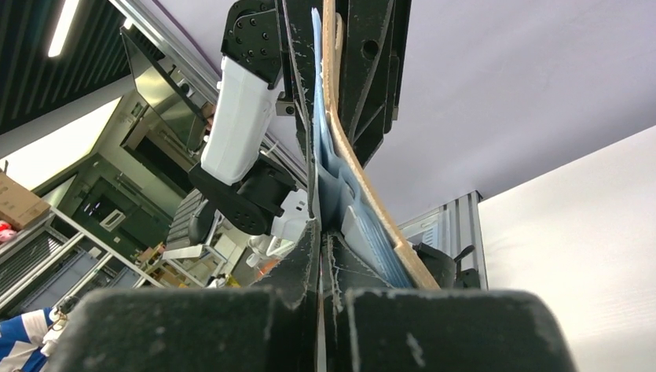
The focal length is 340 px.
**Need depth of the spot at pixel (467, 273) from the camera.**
Close to 57.7 cm.

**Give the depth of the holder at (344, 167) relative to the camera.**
The holder at (344, 167) sits about 10.8 cm away.

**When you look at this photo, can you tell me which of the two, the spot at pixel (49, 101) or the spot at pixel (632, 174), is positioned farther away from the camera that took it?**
That would be the spot at pixel (49, 101).

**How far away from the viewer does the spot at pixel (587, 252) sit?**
Roughly 45.8 cm from the viewpoint.

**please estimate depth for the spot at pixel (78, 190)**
Roughly 433.4 cm from the viewpoint.

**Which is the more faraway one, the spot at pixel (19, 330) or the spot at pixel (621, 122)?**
The more distant is the spot at pixel (19, 330).

